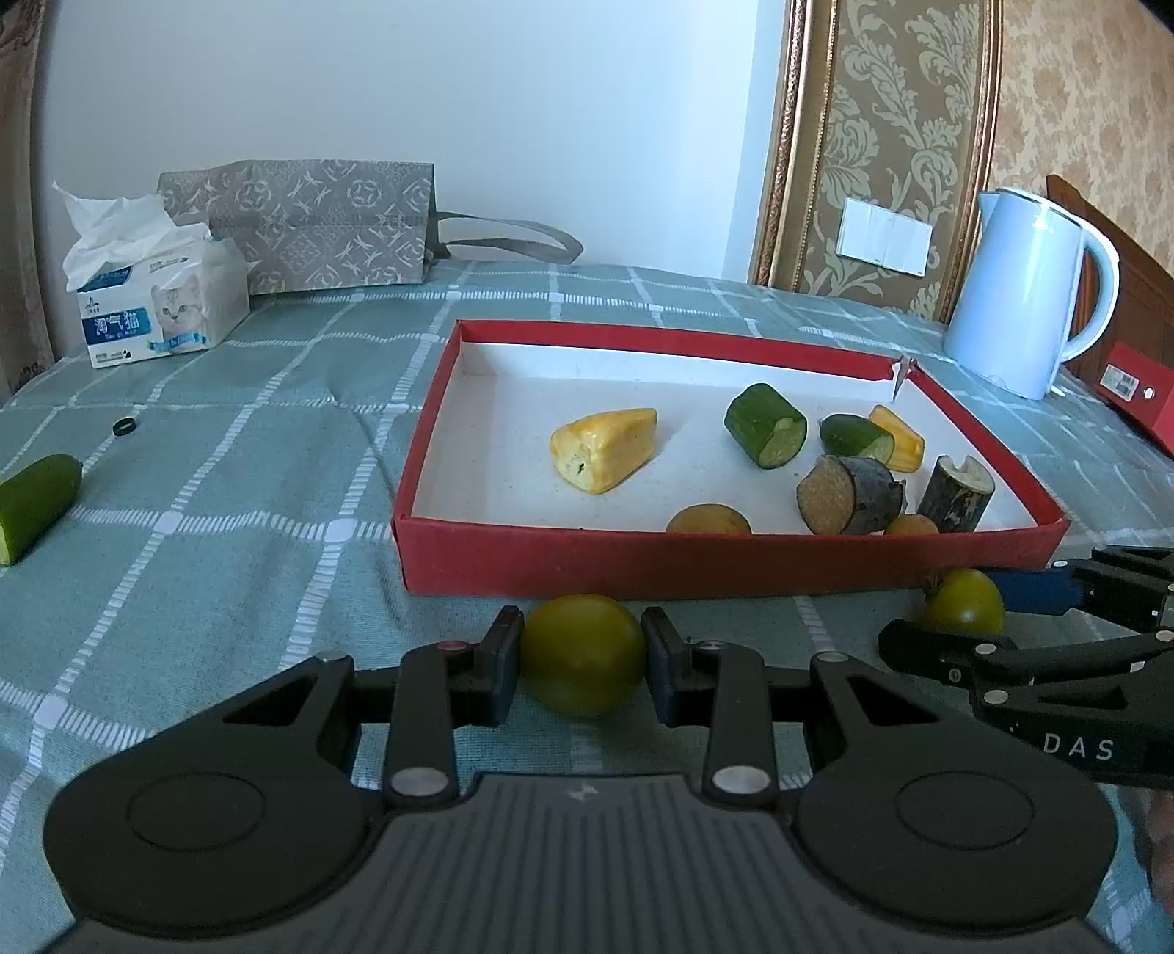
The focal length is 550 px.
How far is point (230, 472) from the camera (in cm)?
22.0
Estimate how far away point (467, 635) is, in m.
0.166
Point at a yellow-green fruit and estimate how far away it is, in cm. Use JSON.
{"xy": [580, 643], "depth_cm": 12.5}
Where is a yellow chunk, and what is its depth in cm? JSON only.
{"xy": [596, 452], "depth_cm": 22.0}
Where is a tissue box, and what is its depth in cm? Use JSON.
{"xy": [177, 303], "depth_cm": 30.5}
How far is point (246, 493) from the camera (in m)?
0.210
